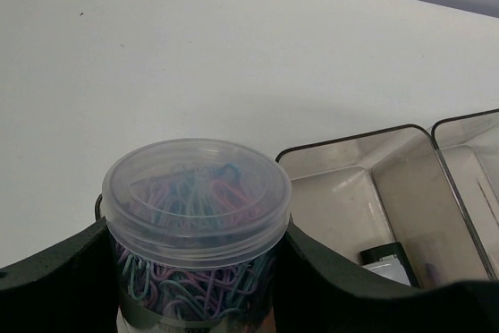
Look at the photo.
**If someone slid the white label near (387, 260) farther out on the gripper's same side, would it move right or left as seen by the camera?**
right

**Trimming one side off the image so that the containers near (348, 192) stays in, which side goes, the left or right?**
left

